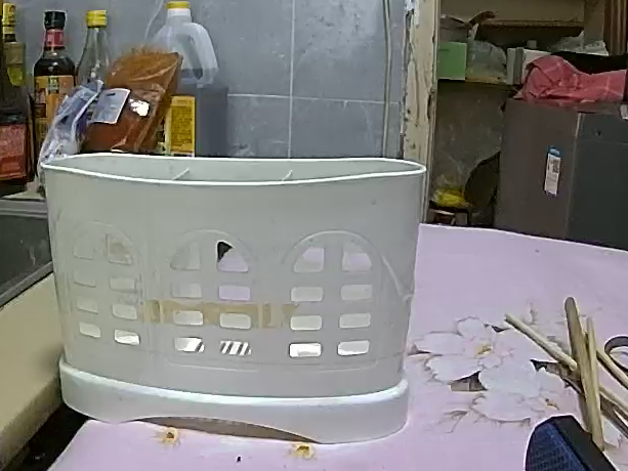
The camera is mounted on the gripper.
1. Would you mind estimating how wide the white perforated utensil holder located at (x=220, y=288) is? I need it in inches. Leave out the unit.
6.8
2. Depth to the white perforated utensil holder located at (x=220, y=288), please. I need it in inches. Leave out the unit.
10.9
